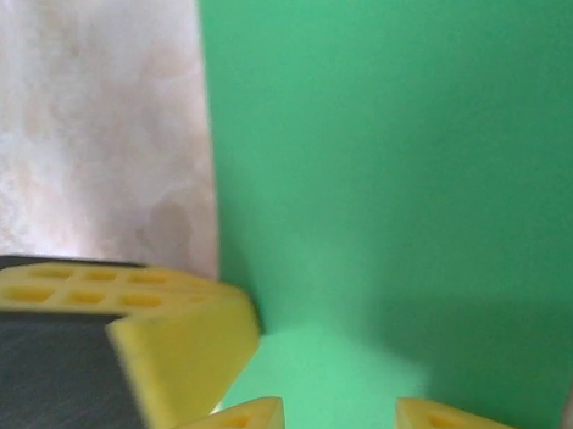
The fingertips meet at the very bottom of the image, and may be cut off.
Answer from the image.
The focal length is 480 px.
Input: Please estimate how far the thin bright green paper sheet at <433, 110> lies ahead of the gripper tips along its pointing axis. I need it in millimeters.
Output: Approximately 12 millimeters.
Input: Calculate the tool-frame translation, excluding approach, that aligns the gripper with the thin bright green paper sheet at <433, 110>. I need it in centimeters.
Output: Right 1.5 centimeters and up 5.7 centimeters.
